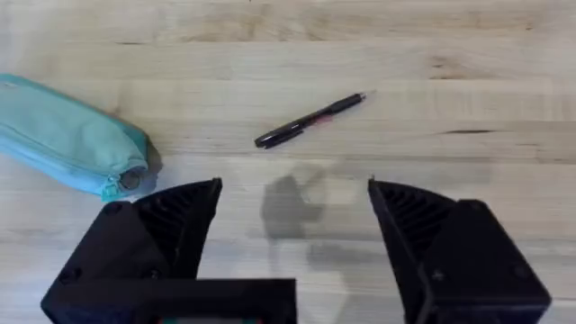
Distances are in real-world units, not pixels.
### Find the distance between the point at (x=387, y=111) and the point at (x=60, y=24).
approx. 41.5 cm

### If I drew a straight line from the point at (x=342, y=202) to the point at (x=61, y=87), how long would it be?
approx. 36.9 cm

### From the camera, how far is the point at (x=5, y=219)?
approx. 39.9 cm

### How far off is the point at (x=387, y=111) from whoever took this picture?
approx. 36.8 cm

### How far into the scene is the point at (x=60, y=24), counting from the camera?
approx. 41.2 cm

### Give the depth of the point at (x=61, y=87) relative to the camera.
approx. 40.5 cm

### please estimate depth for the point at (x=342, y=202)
approx. 36.4 cm

